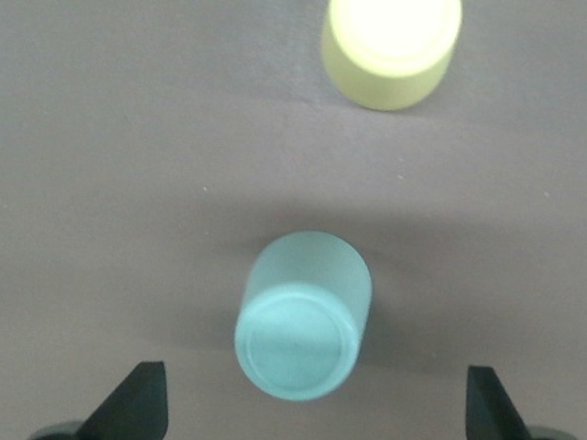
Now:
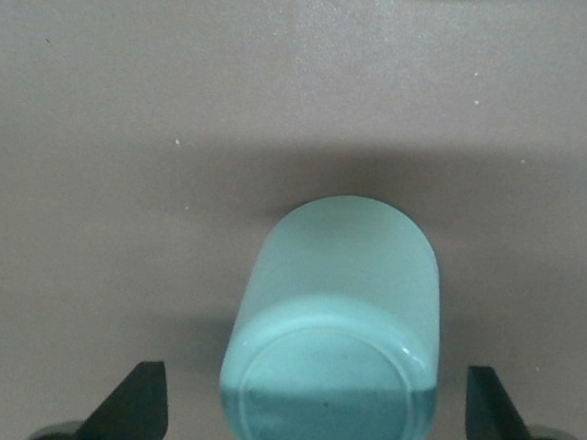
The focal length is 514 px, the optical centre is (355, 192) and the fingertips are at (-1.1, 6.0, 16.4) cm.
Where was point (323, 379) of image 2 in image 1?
[296, 330]
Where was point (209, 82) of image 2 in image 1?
[230, 152]
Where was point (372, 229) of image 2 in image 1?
[330, 253]
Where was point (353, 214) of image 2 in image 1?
[320, 241]
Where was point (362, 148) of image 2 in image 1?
[327, 201]
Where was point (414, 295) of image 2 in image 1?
[355, 294]
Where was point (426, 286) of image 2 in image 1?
[363, 291]
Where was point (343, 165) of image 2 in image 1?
[313, 212]
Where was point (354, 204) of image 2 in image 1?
[320, 235]
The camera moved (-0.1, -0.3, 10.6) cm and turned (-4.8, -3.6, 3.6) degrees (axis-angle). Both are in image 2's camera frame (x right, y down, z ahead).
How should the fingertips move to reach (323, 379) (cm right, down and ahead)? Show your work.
In image 1: (296, 330)
Lens distortion: small
With the camera's turn undone = (296, 330) rotated by (4.8, 3.6, -3.6) degrees = (337, 287)
Disparity in y = 287 - 379 = -92 px
Pixels from centre = 287 - 192 = 95 px
Depth = (focal length × move down - pixels from centre × move ahead) / disparity = (514 × (-0.3) - 95 × 10.6) / (-92) = (-154.2 - 1007) / (-92) = -1161.2 / (-92) = 12.6 cm
Right of the camera = (x - centre x) × depth / focal length = (323 - 355) × 12.6 / 514 = -0.8 cm
Down from the camera = (y - centre y) × depth / focal length = (379 - 192) × 12.6 / 514 = 4.6 cm
Offset = (right, down, depth) - fingertips = (-0.8, 4.6, 12.6) - (-1.1, 6.0, 16.4) = (0.3, -1.4, -3.8) cm
Between the fingers? maybe
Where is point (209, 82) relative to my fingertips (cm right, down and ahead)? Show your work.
In image 1: (230, 152)
Lens distortion: small
With the camera's turn undone = (230, 152) rotated by (4.8, 3.6, -3.6) degrees = (259, 116)
Disparity in x = 259 - 209 = 50 px
Pixels from centre = 259 - 355 = -96 px
Depth = (focal length × move right - pixels from centre × move ahead) / disparity = (514 × (-0.1) - (-96) × 10.6) / 50 = (-51.4 - (-1017.6)) / 50 = 966.2 / 50 = 19.3 cm
Right of the camera = (x - centre x) × depth / focal length = (209 - 355) × 19.3 / 514 = -5.5 cm
Down from the camera = (y - centre y) × depth / focal length = (82 - 192) × 19.3 / 514 = -4.1 cm
Offset = (right, down, depth) - fingertips = (-5.5, -4.1, 19.3) - (-1.1, 6.0, 16.4) = (-4.4, -10.1, 2.9) cm
Between the fingers? no
